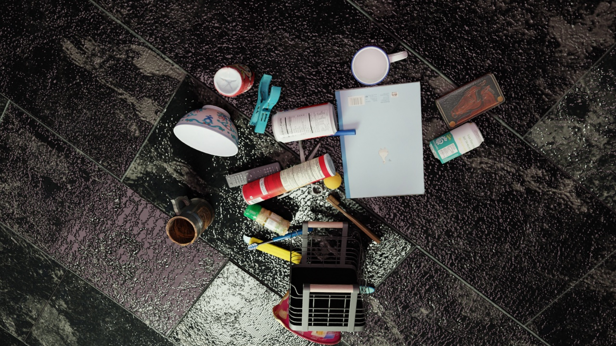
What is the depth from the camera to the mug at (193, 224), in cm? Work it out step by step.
Edges: (185, 196), (185, 245)
Real span across the view ≈ 11.8 cm
Apparent span = 245 − 196 = 49 px
Focal length ≈ 440 px
Depth = focal length × real span / apparent span = 440 × 11.8 / 49 = 106.0 cm
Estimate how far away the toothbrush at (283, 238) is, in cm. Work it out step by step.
Edges: (247, 248), (313, 228)
Real span across the view ≈ 16.7 cm
Apparent span = √((313 − 247)² + (248 − 228)²) = 69 px
Depth = focal length × real span / apparent span = 440 × 16.7 / 69 = 106.5 cm
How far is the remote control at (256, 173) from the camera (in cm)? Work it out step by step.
Edges: (227, 182), (281, 167)
Real span across the view ≈ 13.1 cm
Apparent span = √((281 − 227)² + (182 − 167)²) = 56 px
Depth = focal length × real span / apparent span = 440 × 13.1 / 56 = 102.9 cm
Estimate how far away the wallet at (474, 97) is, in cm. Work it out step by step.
Edges: (441, 115), (499, 85)
Real span across the view ≈ 13.5 cm
Apparent span = √((499 − 441)² + (115 − 85)²) = 65 px
Depth = focal length × real span / apparent span = 440 × 13.5 / 65 = 91.4 cm
